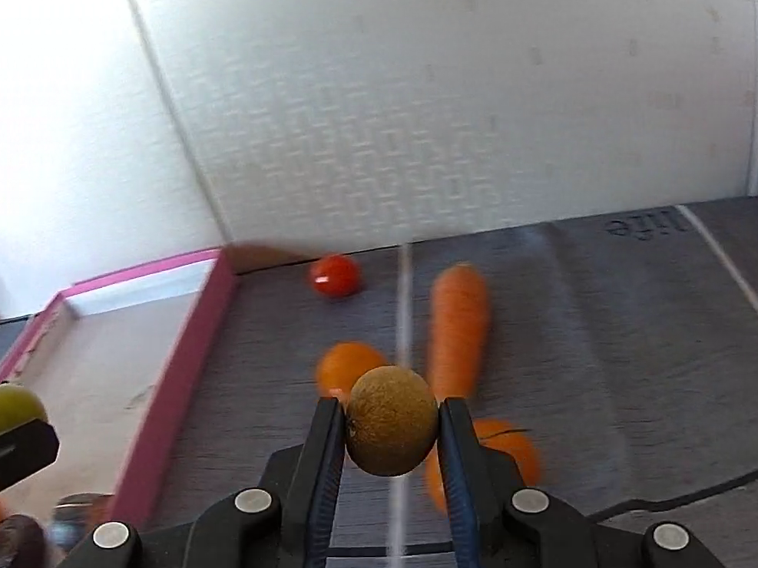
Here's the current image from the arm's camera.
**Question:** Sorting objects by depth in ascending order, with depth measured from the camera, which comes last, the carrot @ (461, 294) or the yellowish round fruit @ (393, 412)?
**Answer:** the carrot

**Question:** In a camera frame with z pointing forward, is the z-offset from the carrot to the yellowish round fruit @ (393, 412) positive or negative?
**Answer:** negative

